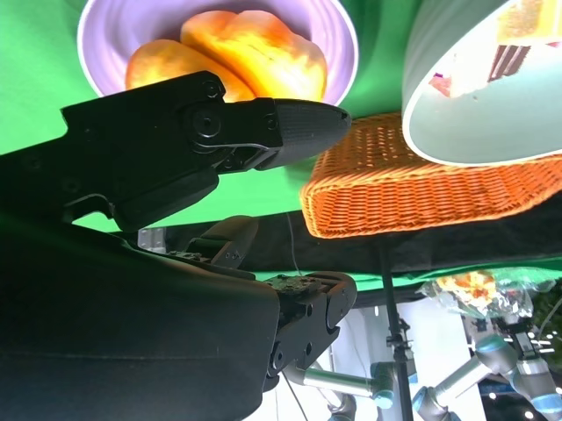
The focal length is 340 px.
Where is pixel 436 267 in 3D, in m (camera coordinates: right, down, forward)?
(0.389, 0.148, 0.876)

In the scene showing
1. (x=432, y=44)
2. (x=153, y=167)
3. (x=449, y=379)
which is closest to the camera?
(x=153, y=167)

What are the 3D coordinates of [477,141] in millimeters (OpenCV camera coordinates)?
(156, -56, 276)

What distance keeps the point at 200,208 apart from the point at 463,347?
172.1 centimetres

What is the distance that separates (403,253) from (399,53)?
696mm

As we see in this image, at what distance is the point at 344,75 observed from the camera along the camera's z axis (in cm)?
26.7

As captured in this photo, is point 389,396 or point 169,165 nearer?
point 169,165

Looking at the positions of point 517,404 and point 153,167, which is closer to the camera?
point 153,167

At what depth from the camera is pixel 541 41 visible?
19.7 cm

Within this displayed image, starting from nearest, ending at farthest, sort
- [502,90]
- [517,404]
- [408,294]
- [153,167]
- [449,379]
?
[153,167], [502,90], [408,294], [449,379], [517,404]

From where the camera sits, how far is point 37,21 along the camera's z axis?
0.714 ft

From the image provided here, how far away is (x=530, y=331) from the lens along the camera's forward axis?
38.48 inches

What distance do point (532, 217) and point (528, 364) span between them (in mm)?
437

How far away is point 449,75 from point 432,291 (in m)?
0.900

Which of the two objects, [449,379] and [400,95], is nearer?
[400,95]

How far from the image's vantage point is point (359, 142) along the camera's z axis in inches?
13.17

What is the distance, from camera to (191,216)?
572 millimetres

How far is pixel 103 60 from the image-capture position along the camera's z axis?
241 millimetres

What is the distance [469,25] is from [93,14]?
0.673 ft

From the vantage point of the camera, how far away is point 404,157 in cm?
30.6

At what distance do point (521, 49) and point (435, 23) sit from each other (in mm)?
110

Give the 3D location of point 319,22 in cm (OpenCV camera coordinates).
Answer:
(2.3, -13.1, 23.6)

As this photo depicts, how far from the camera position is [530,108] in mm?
273
